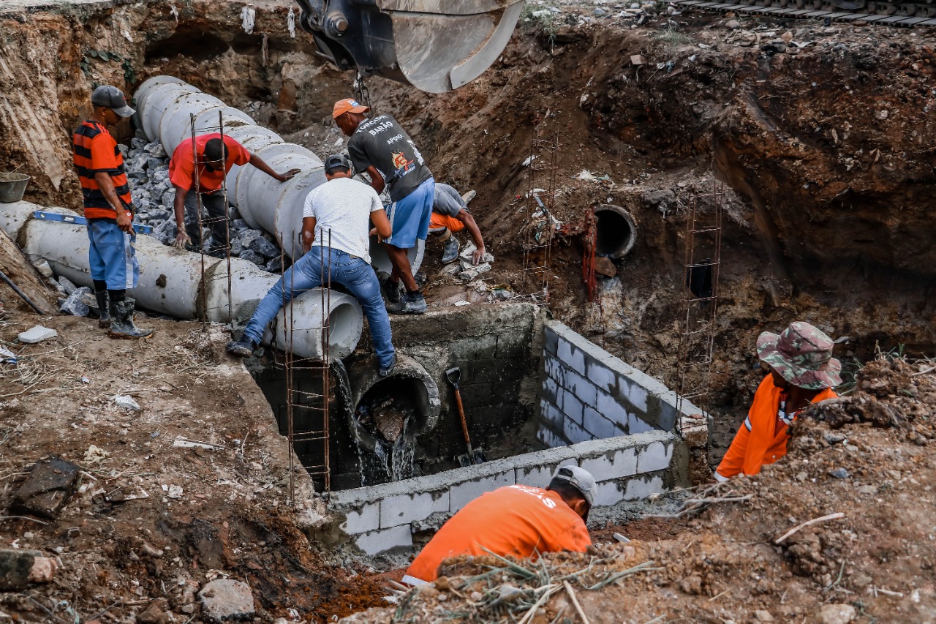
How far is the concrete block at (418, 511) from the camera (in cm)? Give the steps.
Endpoints: (380, 513), (449, 501)
Actual span ≈ 40.3 cm
Span in the image = sqrt((449 - 380)^2 + (513 - 501)^2) = 70 px
Focal length ≈ 830 px
Distance from the camera = focal length * actual span / span in the image = 830 * 40.3 / 70 = 477.8 cm
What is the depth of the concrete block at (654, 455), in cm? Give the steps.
Endpoints: (637, 457), (671, 456)
Actual span ≈ 22.5 cm
Span in the image = sqrt((671 - 637)^2 + (457 - 456)^2) = 34 px
Distance from the camera = focal length * actual span / span in the image = 830 * 22.5 / 34 = 549.3 cm
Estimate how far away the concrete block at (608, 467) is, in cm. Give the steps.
Endpoints: (582, 467), (637, 456)
Actual span ≈ 36.0 cm
Span in the image = sqrt((637 - 582)^2 + (467 - 456)^2) = 56 px
Distance from the camera = focal length * actual span / span in the image = 830 * 36.0 / 56 = 533.6 cm
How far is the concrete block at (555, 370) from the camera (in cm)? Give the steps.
Endpoints: (544, 356), (566, 386)
Actual span ≈ 32.0 cm
Span in the image = sqrt((566 - 544)^2 + (386 - 356)^2) = 37 px
Distance from the camera = focal length * actual span / span in the image = 830 * 32.0 / 37 = 717.8 cm
